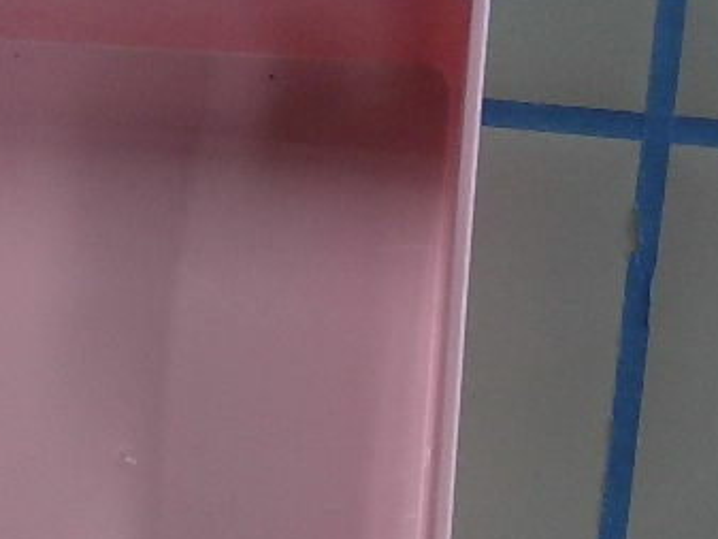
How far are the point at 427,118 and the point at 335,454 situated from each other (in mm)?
129

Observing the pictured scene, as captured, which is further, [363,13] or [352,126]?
[352,126]

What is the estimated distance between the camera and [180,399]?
372mm

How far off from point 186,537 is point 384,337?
0.350 feet

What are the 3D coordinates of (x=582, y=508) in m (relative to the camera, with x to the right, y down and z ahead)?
(0.082, 0.088, 0.360)

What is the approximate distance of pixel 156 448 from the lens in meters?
0.373

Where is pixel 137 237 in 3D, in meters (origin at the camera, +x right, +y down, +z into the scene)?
(-0.083, -0.012, 0.373)

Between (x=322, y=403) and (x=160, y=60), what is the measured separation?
142 millimetres

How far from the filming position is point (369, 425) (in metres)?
0.365

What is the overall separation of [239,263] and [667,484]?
0.177 m

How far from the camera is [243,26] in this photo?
1.120ft

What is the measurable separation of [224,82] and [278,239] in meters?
0.062

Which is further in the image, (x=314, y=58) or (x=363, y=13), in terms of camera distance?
(x=314, y=58)

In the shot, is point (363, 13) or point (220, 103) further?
point (220, 103)

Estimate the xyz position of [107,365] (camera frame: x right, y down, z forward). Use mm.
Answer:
(-95, 36, 375)

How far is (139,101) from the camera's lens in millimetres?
373

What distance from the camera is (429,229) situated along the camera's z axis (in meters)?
0.362

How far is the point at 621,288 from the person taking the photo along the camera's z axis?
1.175ft

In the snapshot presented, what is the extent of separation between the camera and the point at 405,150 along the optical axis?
36.3 cm

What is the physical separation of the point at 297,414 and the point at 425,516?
0.060 meters

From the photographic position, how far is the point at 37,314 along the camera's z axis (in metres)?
0.377
